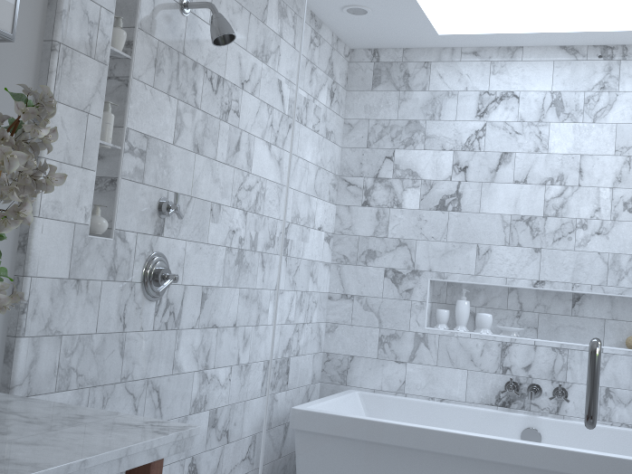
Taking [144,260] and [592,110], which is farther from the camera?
[592,110]

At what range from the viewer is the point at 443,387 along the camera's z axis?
564 centimetres

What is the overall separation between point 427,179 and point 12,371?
4672 millimetres

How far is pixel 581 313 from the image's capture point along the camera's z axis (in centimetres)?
575

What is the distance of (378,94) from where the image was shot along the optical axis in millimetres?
6897

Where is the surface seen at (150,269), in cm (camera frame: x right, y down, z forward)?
(-105, 20, 512)

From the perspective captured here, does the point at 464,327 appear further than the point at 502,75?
No

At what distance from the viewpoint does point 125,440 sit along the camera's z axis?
5.41 ft

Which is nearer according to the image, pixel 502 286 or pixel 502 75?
pixel 502 286

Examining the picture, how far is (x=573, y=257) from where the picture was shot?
5848mm

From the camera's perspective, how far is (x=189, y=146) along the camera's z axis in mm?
5665

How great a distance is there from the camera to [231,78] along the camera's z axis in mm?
6071

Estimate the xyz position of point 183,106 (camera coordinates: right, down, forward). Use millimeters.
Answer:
(-955, -943, 5772)

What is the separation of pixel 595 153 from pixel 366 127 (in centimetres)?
186

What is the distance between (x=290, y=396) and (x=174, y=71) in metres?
2.48

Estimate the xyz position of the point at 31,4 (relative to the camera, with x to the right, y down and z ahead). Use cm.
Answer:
(-77, -63, 215)

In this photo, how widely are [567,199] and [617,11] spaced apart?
1.68 metres

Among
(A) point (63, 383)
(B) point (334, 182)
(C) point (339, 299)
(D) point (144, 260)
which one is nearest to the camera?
(A) point (63, 383)

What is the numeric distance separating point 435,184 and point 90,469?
16.9ft

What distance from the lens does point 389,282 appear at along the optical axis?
612 centimetres

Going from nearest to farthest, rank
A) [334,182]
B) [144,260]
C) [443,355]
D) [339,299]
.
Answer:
1. [144,260]
2. [443,355]
3. [339,299]
4. [334,182]

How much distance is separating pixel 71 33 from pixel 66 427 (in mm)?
4605

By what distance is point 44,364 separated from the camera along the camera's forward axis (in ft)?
15.5
